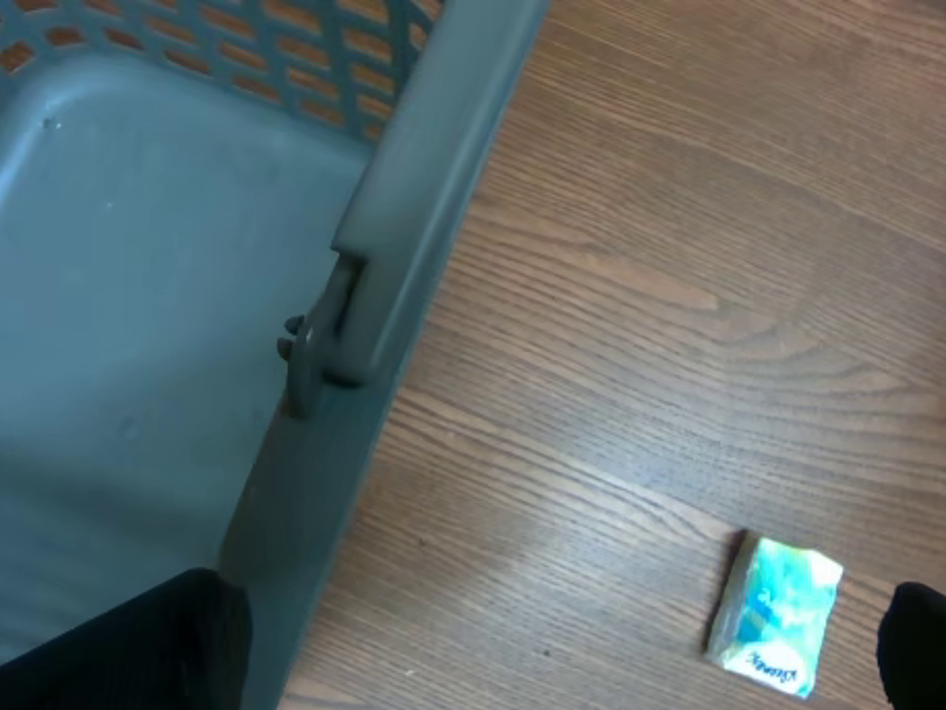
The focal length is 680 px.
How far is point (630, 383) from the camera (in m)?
0.393
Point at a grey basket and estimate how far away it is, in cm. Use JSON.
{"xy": [152, 143], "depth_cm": 37.8}
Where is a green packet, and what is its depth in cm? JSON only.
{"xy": [777, 601], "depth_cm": 35.2}
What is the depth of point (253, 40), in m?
0.312
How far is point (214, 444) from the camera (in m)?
0.360
